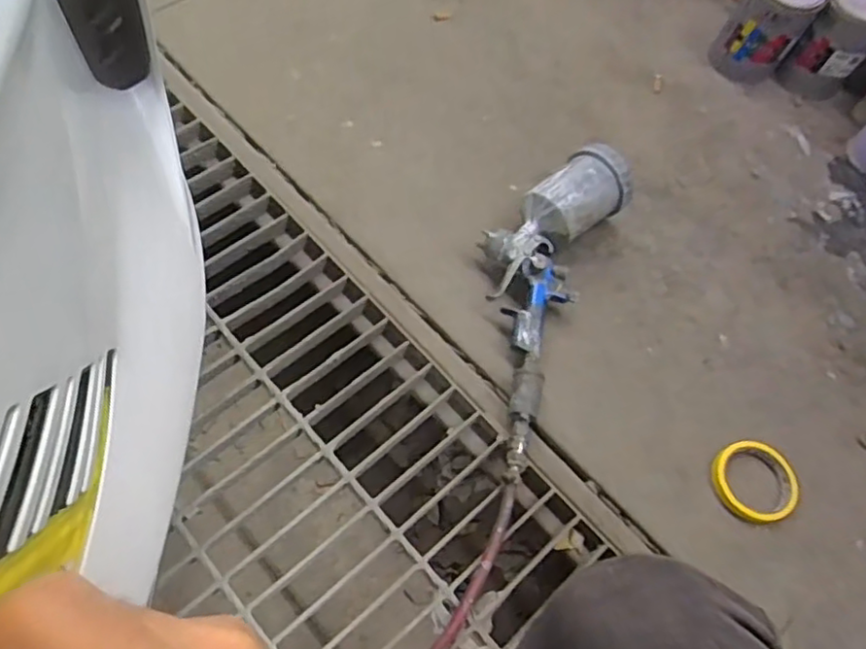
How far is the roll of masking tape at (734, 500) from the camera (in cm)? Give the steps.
Opposite edges: (710, 482), (799, 482)
Real size ≈ 10.5 cm
Size in the image = 799 − 710 = 89 px
Focal length ≈ 640 px
Depth = focal length × real size ÷ size in the image = 640 × 10.5 ÷ 89 = 75.5 cm
